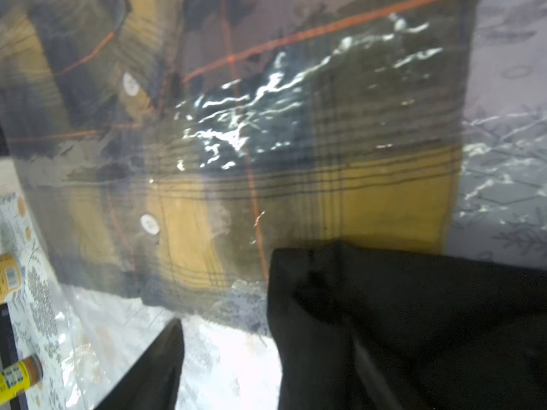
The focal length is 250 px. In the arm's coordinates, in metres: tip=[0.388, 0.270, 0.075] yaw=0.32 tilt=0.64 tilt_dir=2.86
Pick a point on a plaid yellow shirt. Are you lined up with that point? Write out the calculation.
Plaid yellow shirt: at (284, 158)
Where the gripper would land, going straight down: (270, 319)
Offset right in the picture ≈ 0.005 m
Offset up in the picture ≈ 0.062 m
Picture right, in the arm's axes = (cos(yaw), sin(yaw)) = (cos(0.32), sin(0.32)) = (0.949, 0.315)
Picture up, in the arm's axes = (-sin(yaw), cos(yaw)) = (-0.315, 0.949)
Move = offset right * picture right + offset up * picture up = 0.005 * (0.949, 0.315) + 0.062 * (-0.315, 0.949) = (-0.015, 0.060) m
New position = tip + move = (0.388, 0.270) + (-0.015, 0.060) = (0.373, 0.330) m
Length of the move = sqrt((-0.015)^2 + 0.060^2) = 0.062 m
Lined up (within 0.02 m)? 0.062 >= 0.02, so no
